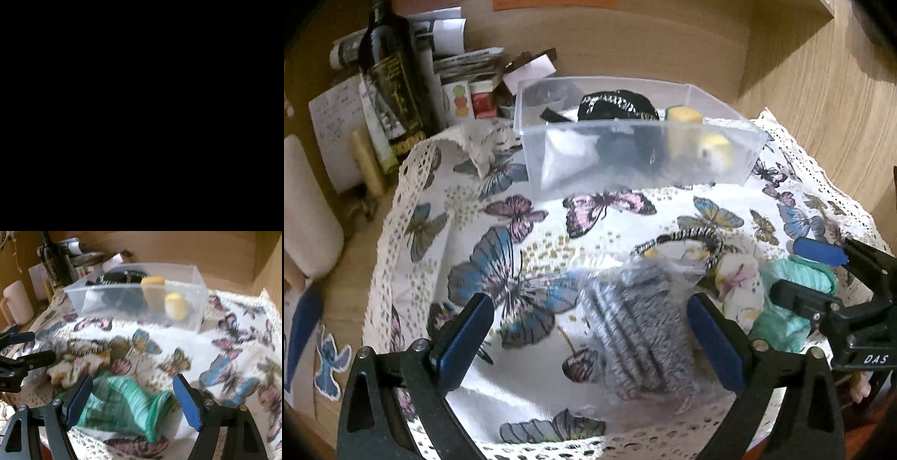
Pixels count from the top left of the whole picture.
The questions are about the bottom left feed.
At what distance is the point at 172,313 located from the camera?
193mm

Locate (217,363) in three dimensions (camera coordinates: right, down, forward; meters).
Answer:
(0.104, 0.025, 0.151)

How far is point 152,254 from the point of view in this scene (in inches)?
13.56

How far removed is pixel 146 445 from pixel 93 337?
17.8cm

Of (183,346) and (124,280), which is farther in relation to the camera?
(124,280)

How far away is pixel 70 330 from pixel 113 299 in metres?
0.107

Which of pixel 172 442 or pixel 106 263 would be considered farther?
pixel 106 263

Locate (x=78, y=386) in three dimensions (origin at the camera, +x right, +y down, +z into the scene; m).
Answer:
(-0.045, 0.030, 0.083)

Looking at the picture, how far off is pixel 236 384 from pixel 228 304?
8.02 inches

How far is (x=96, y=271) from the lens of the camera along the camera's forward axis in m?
0.287

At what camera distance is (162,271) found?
11.11 inches

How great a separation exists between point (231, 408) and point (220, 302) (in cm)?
25.8

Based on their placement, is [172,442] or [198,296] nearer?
[172,442]

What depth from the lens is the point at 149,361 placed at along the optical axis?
0.543ft

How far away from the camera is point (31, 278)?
298 mm

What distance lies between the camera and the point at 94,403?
10.3 cm

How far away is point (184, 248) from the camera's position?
0.300 metres
